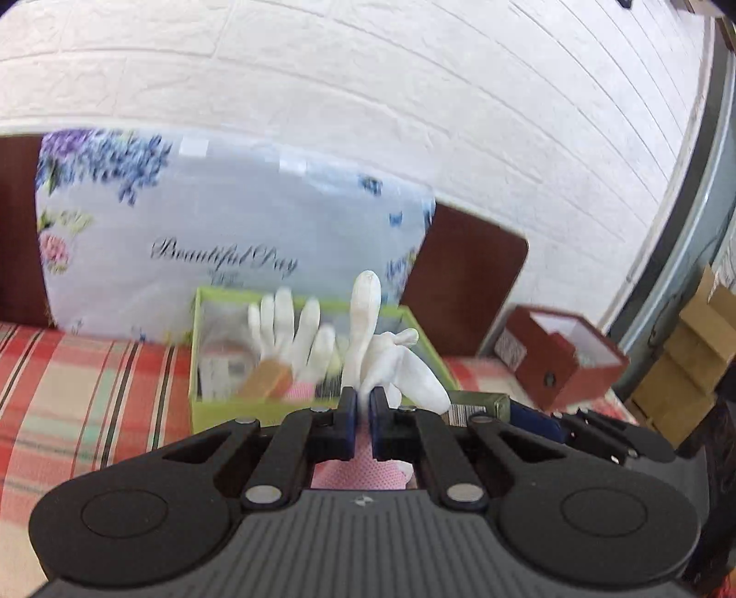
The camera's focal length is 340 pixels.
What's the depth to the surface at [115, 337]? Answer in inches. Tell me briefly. Roughly 14.3 in.
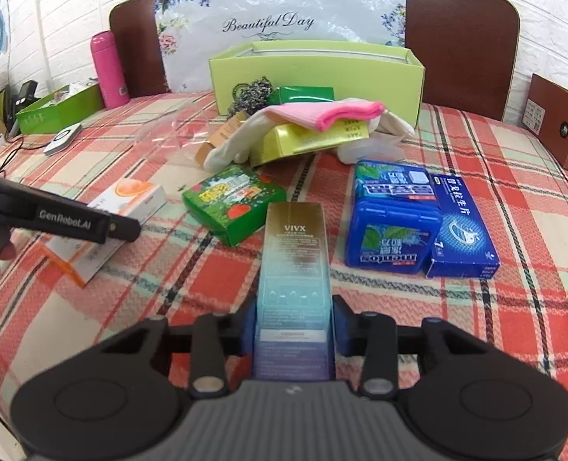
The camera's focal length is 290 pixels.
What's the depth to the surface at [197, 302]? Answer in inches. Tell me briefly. Roughly 6.8 in.
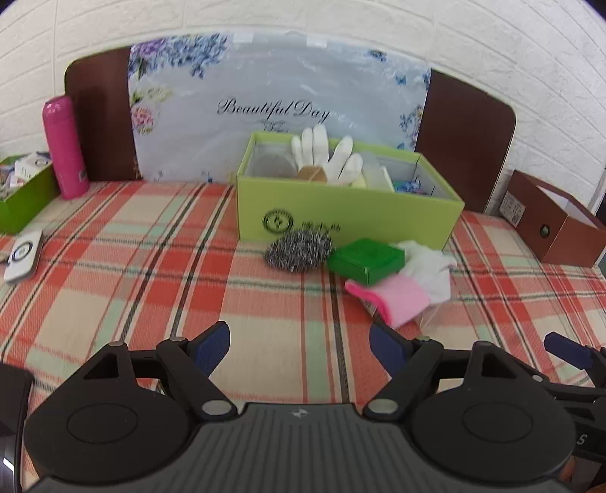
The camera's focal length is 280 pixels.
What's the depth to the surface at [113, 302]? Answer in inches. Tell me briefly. Roughly 9.8 in.
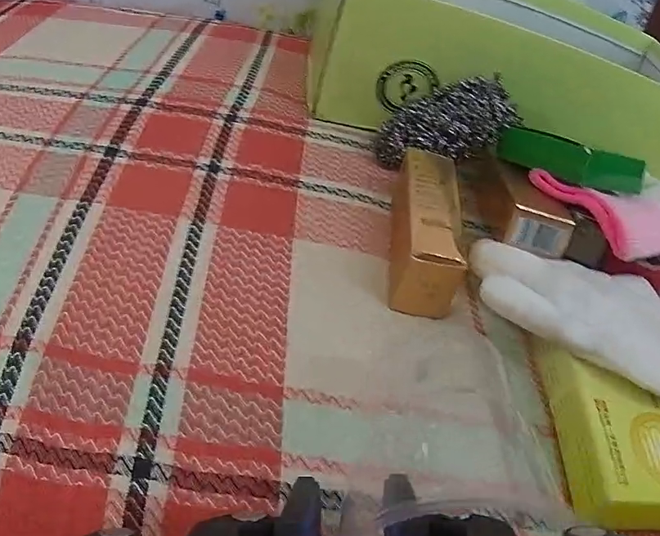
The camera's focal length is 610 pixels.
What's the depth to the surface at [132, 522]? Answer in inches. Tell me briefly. Roughly 5.9 in.
